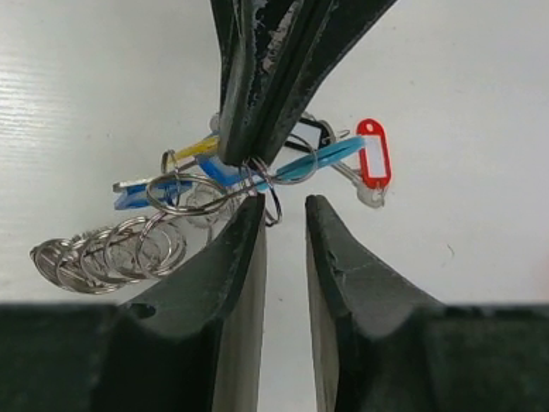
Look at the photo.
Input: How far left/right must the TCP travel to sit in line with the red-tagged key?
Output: right by 0.056 metres
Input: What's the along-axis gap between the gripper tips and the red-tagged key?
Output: 0.147 metres
